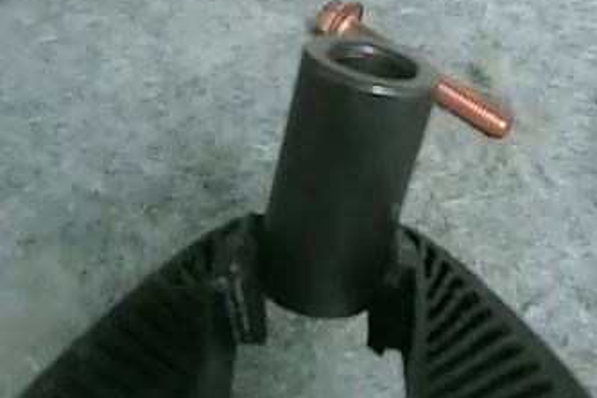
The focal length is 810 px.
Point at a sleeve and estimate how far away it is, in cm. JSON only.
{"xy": [343, 167], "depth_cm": 10.5}
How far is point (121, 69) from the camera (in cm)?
26.3
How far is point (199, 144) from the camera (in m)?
0.243
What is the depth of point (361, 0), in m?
0.302
